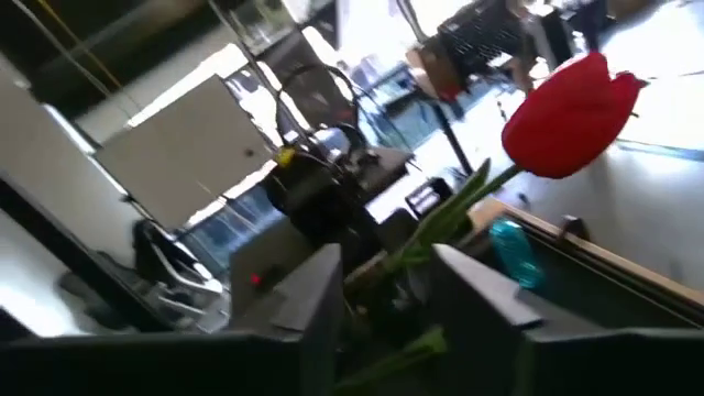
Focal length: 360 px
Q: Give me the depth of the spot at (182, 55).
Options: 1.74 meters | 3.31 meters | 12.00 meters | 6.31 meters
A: 3.31 meters
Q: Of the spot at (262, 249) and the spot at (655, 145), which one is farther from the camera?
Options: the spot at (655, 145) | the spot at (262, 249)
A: the spot at (655, 145)
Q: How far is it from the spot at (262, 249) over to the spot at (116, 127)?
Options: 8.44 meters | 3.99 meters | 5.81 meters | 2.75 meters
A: 2.75 meters
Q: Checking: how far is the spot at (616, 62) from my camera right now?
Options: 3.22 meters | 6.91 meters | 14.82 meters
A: 3.22 meters
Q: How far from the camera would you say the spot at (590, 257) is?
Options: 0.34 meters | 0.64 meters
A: 0.64 meters
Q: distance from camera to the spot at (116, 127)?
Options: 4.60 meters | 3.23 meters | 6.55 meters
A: 3.23 meters
